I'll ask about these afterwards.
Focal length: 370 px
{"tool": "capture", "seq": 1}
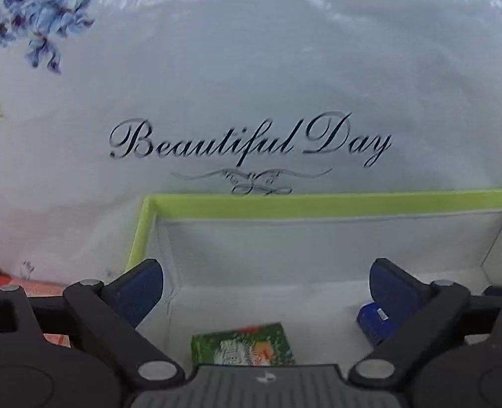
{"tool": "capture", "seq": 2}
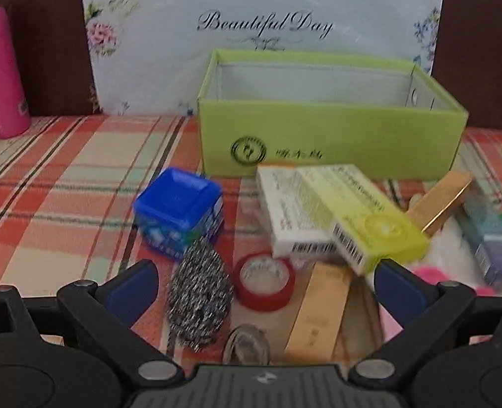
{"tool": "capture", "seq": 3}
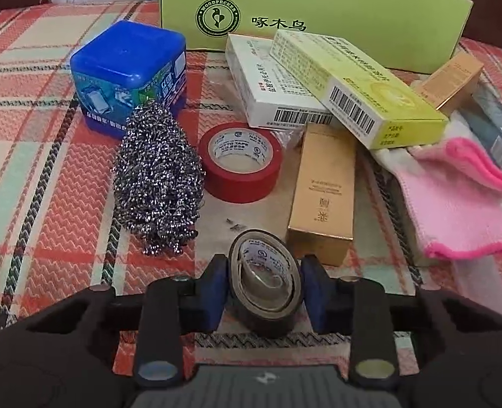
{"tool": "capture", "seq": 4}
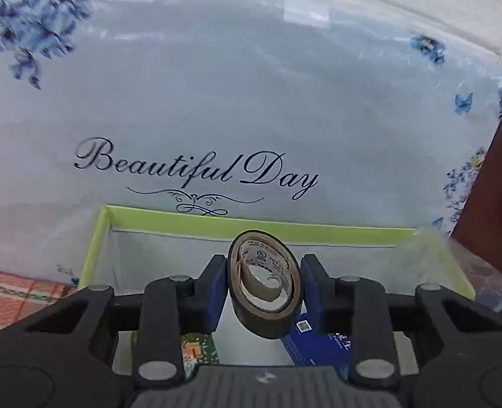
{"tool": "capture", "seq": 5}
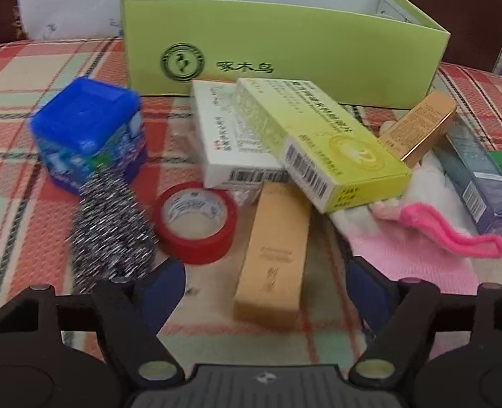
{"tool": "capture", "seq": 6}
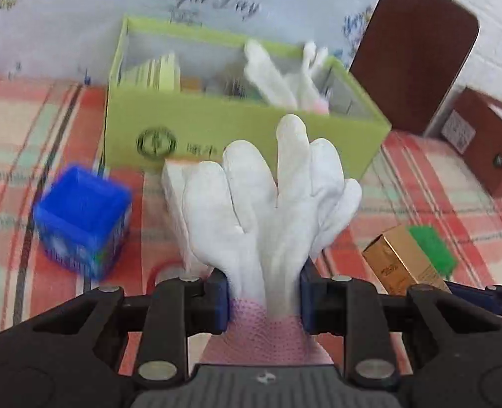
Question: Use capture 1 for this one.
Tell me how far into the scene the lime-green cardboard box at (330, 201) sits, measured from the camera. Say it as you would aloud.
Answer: Twenty-three centimetres

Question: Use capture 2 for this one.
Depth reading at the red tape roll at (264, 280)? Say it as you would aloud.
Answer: Twenty-seven centimetres

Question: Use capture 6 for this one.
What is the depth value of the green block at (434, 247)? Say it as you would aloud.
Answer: Thirty-seven centimetres

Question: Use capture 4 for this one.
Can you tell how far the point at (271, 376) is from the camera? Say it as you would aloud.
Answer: Six centimetres

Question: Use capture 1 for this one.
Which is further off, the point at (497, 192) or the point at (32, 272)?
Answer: The point at (32, 272)

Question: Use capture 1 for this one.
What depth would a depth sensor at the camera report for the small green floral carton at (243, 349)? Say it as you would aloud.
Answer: Twenty-two centimetres

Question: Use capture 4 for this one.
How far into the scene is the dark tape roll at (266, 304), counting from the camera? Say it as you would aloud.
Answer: Thirteen centimetres

